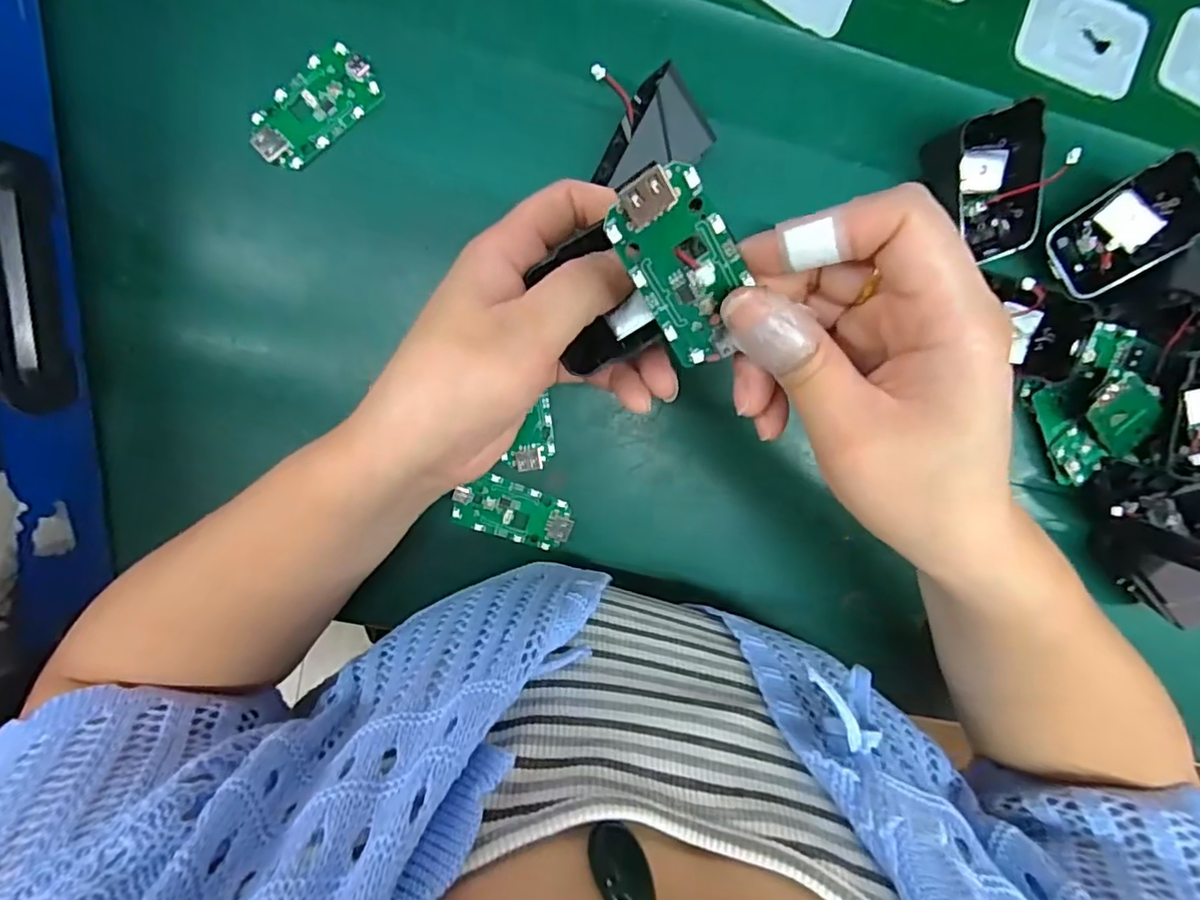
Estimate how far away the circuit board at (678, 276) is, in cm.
17.1
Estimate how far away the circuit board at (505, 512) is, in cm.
30.8
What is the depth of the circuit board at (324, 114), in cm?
27.2
